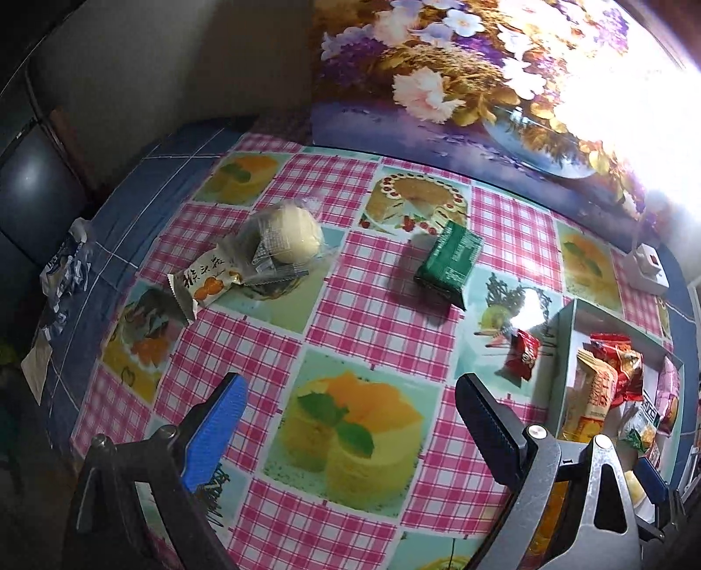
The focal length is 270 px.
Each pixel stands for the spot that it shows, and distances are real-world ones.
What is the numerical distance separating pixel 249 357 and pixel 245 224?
15.7 centimetres

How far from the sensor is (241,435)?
0.626 ft

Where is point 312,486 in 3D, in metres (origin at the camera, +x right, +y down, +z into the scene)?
(-0.029, 0.144, 0.172)

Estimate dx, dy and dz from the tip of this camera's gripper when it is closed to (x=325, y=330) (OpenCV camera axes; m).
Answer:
(-0.020, -0.010, 0.098)

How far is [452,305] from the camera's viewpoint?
0.231 meters

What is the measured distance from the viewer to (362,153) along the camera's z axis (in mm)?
335

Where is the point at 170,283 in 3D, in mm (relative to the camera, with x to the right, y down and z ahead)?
(-190, -19, 240)

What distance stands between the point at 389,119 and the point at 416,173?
82mm

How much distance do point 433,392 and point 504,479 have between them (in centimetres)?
14.2

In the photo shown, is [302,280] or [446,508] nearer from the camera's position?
[446,508]

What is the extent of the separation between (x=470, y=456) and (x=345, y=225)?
0.820ft

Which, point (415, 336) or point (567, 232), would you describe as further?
point (567, 232)

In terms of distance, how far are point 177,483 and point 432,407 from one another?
0.620 ft

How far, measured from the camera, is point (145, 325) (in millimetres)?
239

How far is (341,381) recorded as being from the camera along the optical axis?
209 mm

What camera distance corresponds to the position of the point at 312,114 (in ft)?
1.018

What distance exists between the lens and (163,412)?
0.198 m

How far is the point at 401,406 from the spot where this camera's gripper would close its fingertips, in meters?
0.092

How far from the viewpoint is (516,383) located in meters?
0.196

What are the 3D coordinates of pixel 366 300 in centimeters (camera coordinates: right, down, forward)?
(1.6, -0.1, 23.8)

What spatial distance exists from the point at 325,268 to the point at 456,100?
0.258 m

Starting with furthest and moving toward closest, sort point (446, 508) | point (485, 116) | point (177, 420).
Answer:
point (485, 116)
point (177, 420)
point (446, 508)

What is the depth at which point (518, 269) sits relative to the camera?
0.798 feet

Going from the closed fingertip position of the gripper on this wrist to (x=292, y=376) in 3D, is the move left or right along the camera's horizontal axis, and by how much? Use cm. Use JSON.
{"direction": "left", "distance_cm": 4.6}

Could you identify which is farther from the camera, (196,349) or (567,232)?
(567,232)

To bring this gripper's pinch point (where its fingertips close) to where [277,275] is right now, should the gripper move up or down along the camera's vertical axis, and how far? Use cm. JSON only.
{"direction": "up", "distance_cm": 5.8}

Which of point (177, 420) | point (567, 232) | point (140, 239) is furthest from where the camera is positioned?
point (140, 239)
